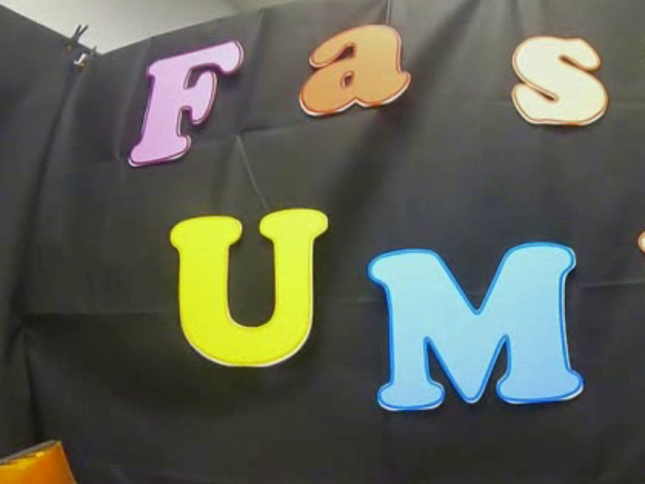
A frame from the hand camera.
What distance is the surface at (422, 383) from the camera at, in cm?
77.4 centimeters
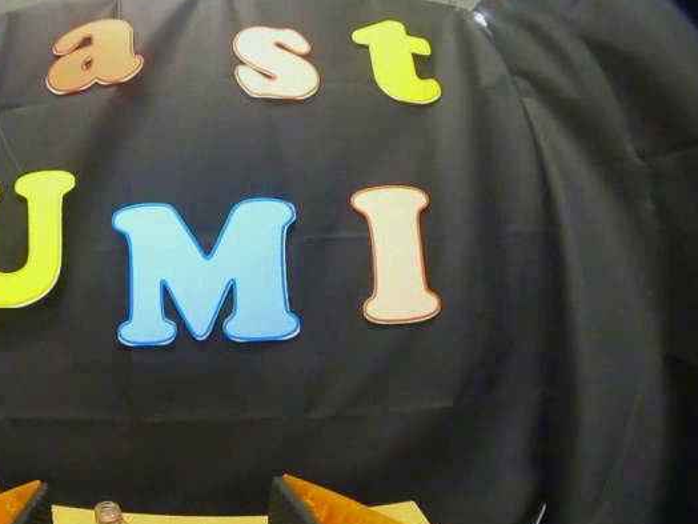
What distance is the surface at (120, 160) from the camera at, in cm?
74.4 centimeters
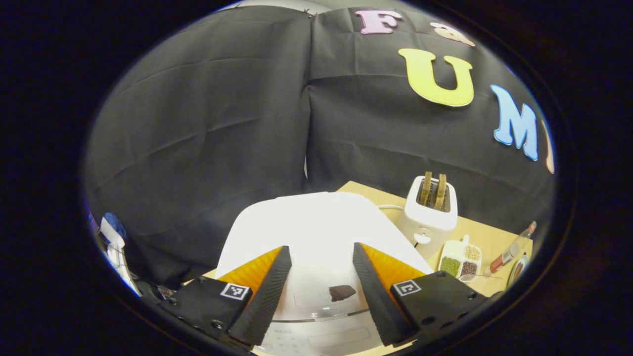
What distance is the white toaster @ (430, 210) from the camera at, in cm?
27.8 centimeters
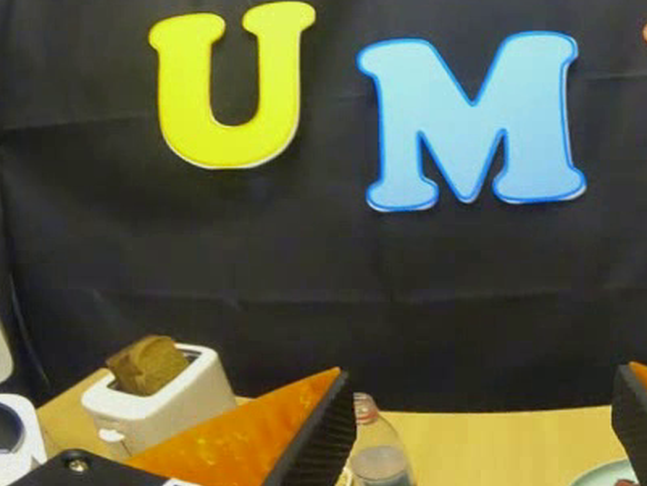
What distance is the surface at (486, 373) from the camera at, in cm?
81.8 centimeters
